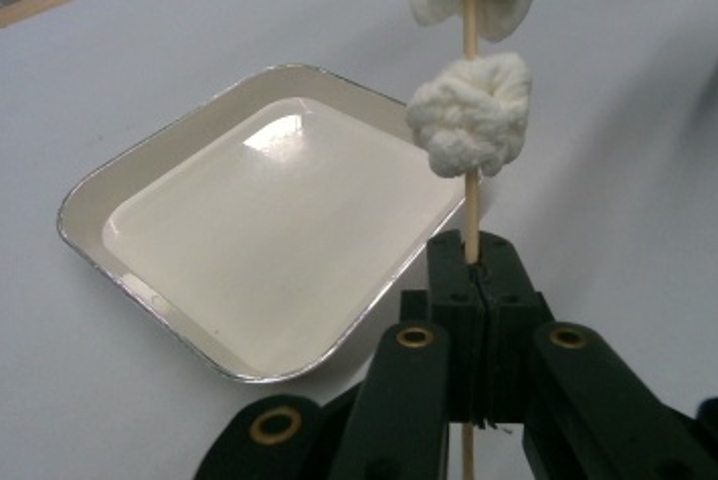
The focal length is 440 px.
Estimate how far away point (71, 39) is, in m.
0.309
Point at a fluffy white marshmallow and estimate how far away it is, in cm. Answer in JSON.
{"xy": [466, 116], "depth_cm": 8.7}
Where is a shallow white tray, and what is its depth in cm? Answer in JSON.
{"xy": [257, 219], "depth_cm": 20.2}
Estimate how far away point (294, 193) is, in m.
0.212
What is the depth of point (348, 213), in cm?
20.4
